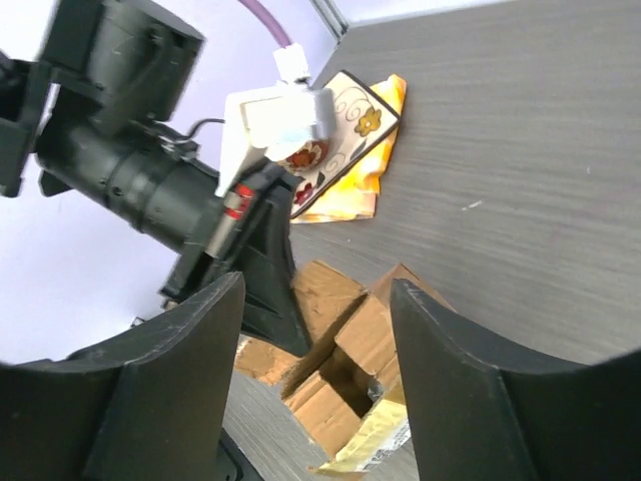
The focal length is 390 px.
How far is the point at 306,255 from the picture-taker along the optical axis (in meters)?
0.55

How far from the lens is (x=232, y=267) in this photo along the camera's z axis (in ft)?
0.79

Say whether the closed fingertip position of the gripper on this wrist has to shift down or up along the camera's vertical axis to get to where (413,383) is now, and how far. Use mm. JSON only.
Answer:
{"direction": "down", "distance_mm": 23}

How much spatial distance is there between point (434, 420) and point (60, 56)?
0.767 ft

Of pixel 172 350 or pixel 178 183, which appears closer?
pixel 172 350

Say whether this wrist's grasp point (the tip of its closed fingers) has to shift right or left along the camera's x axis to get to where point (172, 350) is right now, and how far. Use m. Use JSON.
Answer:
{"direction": "left", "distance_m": 0.028}

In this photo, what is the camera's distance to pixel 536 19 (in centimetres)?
50.8

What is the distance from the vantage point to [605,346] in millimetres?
305

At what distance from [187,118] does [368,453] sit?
2.038ft

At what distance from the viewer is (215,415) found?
0.11m

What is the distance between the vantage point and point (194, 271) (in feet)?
0.76

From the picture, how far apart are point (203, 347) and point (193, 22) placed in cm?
70.6

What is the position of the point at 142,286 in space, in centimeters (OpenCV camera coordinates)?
(-33.5, 8.6, 72.8)

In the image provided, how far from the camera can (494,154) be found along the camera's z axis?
0.45 m

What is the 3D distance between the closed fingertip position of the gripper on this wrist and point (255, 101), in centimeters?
9.9

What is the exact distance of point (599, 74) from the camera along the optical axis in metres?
0.42

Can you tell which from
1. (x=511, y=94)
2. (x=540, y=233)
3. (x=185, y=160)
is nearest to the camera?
(x=185, y=160)

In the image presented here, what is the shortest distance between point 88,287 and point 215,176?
21.99 inches

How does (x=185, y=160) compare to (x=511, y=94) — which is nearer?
(x=185, y=160)

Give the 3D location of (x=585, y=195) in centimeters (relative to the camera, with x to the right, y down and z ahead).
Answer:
(24.9, -4.2, 36.7)

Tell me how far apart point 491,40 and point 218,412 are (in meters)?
0.60

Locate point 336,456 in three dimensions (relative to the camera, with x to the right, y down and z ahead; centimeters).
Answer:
(0.9, 14.6, 26.3)

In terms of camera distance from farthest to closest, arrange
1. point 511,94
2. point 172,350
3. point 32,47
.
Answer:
point 32,47 → point 511,94 → point 172,350

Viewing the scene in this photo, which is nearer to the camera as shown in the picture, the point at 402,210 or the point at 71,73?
the point at 71,73

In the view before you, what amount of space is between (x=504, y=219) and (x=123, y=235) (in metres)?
0.60

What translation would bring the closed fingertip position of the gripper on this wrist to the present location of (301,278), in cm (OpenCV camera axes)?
(-1.0, 0.7, 10.5)

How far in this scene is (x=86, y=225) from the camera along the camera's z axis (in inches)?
25.11
